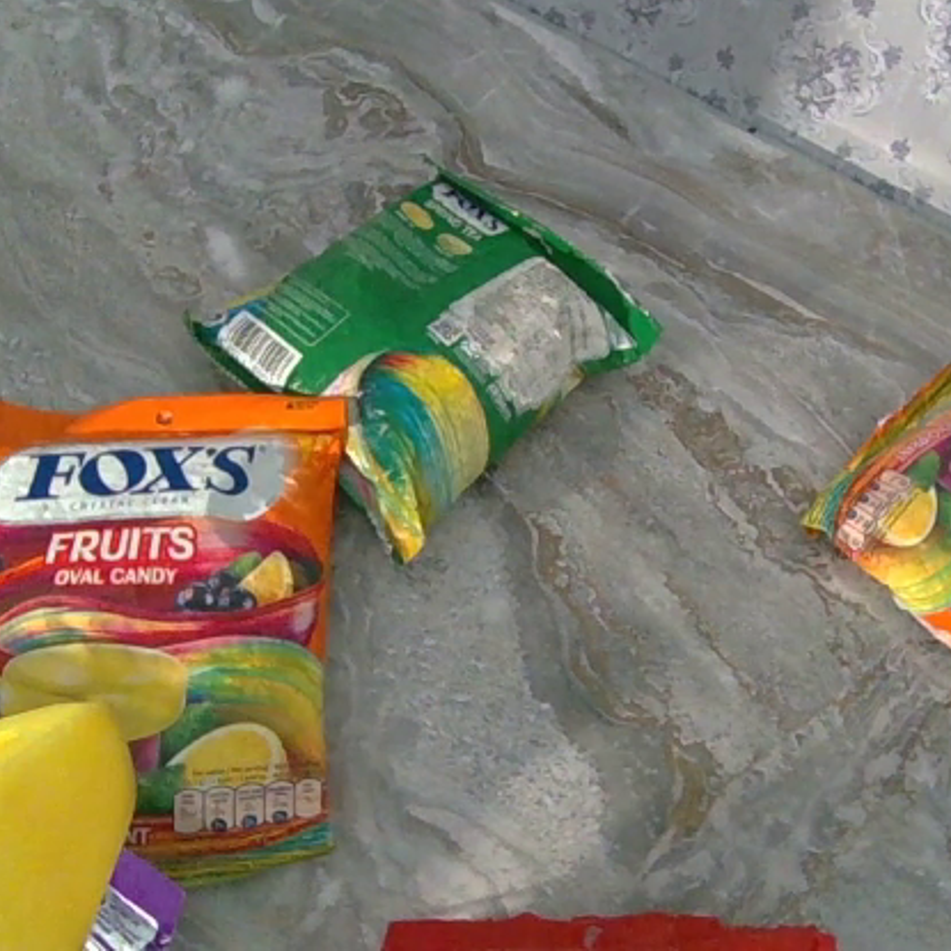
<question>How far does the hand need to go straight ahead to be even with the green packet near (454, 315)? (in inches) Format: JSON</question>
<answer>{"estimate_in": 10.3}</answer>
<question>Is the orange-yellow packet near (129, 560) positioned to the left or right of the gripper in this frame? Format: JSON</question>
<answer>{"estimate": "left"}</answer>
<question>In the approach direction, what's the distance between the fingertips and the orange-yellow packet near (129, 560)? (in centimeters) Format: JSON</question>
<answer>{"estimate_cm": 16.5}</answer>
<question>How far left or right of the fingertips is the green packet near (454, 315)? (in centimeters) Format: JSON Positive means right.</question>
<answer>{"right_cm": -4.2}</answer>
